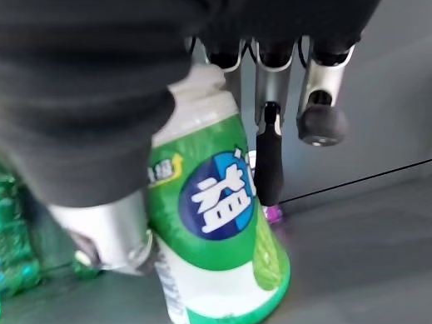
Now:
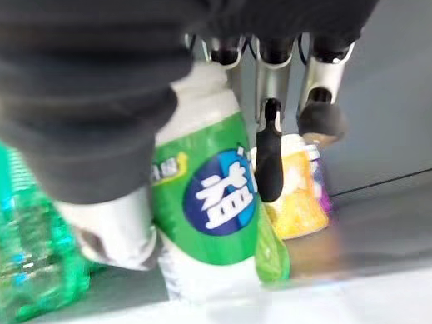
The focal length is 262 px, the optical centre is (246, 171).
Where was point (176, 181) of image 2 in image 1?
moved
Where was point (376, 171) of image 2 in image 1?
[324, 179]
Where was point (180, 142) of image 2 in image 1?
moved
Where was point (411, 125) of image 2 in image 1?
[355, 133]
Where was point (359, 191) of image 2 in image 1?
[308, 199]
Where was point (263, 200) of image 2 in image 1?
on the gripper
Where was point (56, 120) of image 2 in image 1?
on the gripper
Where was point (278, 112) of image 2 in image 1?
on the gripper
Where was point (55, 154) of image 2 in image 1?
on the gripper
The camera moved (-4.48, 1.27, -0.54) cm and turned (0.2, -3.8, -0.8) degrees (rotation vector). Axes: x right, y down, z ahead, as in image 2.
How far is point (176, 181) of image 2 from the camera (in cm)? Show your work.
Same point in image 1: it moved, so can't triangulate
Estimated depth ≈ 7.8 cm
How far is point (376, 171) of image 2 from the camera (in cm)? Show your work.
Same point in image 1: (324, 179)
Lens distortion: small
Corrected for the turn = (324, 179) rotated by (-0.2, 3.8, 0.8) degrees = (343, 181)
Parallax in x = 343 − 376 = -33 px
Pixels from centre = 343 − 246 = 97 px
Depth = (focal length × move right − pixels from centre × move ahead) ÷ parallax = (262 × (-4.48) − 97 × (-0.54)) ÷ (-33) = (-1173.76 − (-52.38)) ÷ (-33) = -1121.38 ÷ (-33) = 34.0 cm
